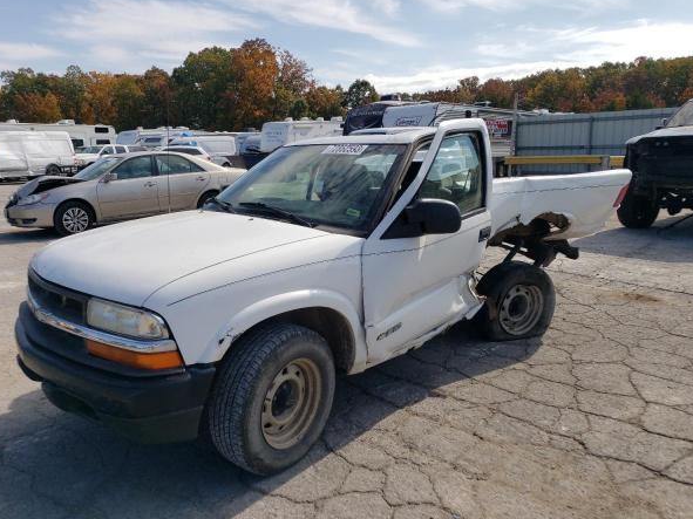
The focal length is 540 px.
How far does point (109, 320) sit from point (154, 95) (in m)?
73.9

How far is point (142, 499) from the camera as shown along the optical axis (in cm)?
265

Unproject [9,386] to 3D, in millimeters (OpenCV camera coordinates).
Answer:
(-2407, 905, 3889)

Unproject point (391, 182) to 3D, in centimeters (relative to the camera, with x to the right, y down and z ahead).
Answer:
(27, -47, 329)

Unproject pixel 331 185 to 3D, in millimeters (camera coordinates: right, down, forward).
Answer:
(-97, -474, 3476)

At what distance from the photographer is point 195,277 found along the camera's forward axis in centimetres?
244

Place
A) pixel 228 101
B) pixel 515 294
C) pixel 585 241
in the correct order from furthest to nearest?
pixel 228 101, pixel 585 241, pixel 515 294

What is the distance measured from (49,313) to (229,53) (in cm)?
7493

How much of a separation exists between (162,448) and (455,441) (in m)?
1.67

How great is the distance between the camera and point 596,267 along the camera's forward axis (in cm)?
701

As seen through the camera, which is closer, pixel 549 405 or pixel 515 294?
pixel 549 405

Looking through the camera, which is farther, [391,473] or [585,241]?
[585,241]

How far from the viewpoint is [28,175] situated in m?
25.9

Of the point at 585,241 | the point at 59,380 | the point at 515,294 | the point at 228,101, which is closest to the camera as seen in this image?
the point at 59,380

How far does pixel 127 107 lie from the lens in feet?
231

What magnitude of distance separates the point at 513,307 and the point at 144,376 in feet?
10.8

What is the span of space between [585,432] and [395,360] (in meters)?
1.52

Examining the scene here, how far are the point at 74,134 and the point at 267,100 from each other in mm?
25817

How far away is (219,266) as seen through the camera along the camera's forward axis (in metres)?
2.54

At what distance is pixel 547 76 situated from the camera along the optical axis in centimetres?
7907

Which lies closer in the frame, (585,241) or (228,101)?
(585,241)

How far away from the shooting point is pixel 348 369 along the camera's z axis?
10.3 ft

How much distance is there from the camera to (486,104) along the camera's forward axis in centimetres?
2057
